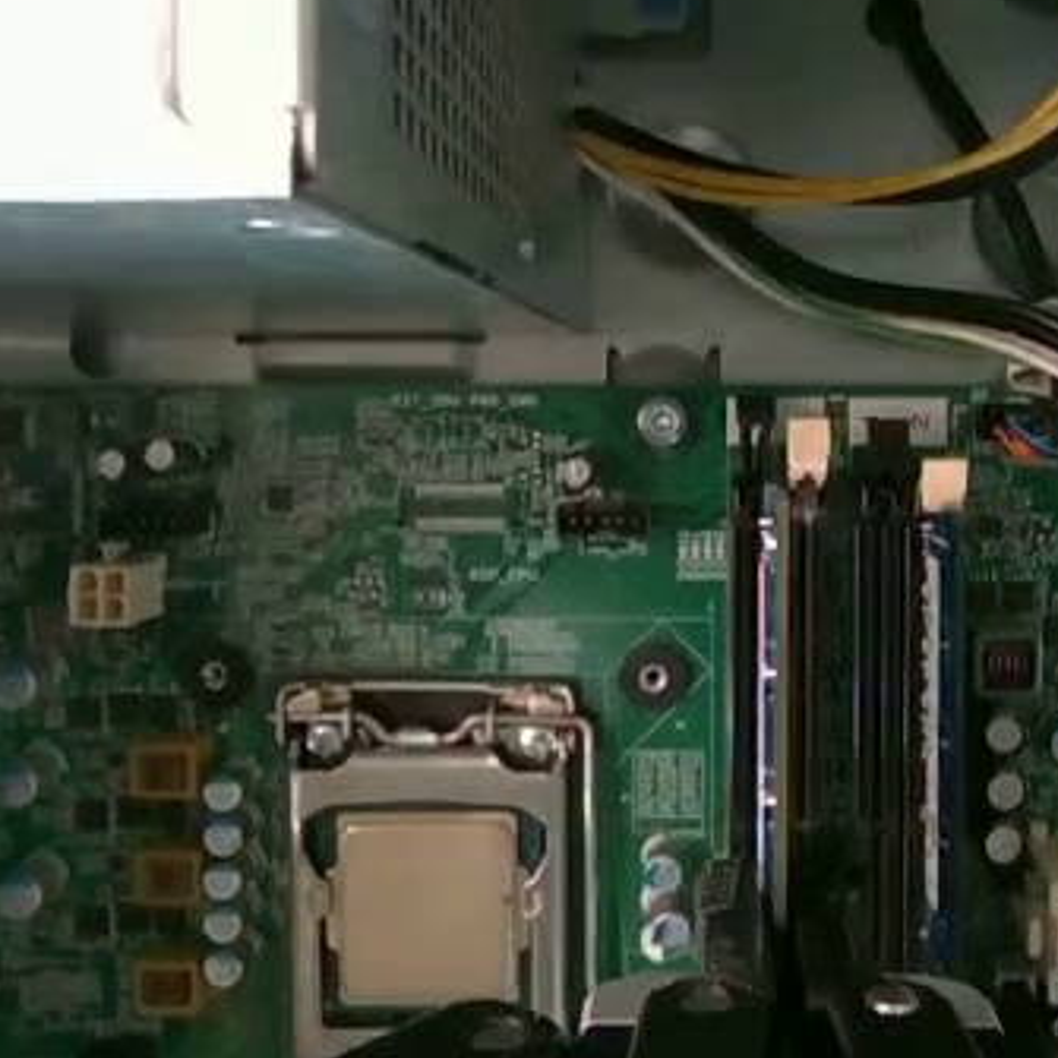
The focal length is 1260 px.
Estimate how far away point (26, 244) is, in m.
0.10
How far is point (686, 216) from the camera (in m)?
0.20
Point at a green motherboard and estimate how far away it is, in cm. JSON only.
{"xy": [200, 734], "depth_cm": 21.1}
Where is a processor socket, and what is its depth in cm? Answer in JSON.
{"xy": [437, 800], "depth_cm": 20.7}
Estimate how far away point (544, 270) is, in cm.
16.5
